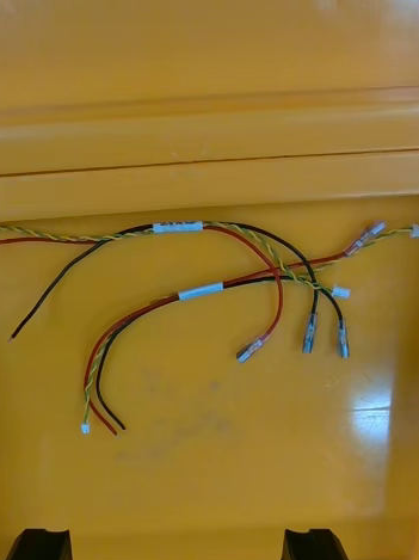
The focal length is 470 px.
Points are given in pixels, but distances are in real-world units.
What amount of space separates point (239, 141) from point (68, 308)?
0.433 feet

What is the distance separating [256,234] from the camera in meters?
0.237

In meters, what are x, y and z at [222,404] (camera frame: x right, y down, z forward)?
(0.008, 0.073, 0.272)

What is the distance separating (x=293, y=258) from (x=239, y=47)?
100mm

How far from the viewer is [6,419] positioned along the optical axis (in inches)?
10.39

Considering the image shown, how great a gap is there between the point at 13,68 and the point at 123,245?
0.296 feet

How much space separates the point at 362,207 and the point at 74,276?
0.147 metres

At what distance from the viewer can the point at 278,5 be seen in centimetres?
20.6

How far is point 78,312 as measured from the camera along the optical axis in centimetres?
24.4

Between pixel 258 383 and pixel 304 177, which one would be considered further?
pixel 258 383

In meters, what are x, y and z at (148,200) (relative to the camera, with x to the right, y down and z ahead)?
(-0.021, -0.027, 0.164)

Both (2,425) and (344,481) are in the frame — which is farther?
(344,481)

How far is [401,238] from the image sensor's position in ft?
0.809

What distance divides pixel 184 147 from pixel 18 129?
55 mm

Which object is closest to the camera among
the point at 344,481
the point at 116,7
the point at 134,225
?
the point at 116,7

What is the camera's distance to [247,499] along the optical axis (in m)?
0.301

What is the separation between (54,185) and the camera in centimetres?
16.0

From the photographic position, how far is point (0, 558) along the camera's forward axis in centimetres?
30.3

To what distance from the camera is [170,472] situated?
0.943 feet

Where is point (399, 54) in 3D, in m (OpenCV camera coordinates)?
(0.082, -0.098, 0.218)

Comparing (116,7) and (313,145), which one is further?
(116,7)

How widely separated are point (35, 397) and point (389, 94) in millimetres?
237

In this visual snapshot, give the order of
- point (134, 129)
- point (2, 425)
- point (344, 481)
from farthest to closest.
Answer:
point (344, 481) > point (2, 425) > point (134, 129)
